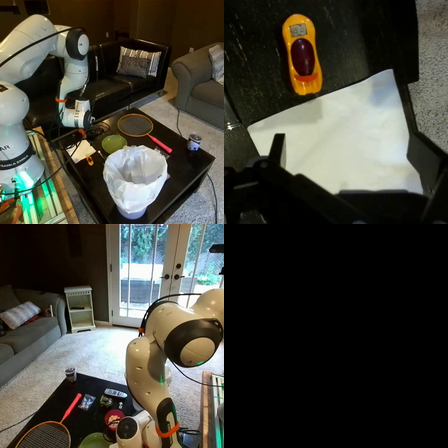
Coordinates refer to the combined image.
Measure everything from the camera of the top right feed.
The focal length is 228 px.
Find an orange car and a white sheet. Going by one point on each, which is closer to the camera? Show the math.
Orange car: pixel (303, 56), depth ≈ 20.8 cm
White sheet: pixel (350, 137), depth ≈ 25.4 cm
Compare the depths: 20.8 < 25.4
Closer: orange car
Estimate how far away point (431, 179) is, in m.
0.132
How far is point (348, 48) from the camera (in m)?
0.230
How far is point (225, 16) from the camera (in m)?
0.211
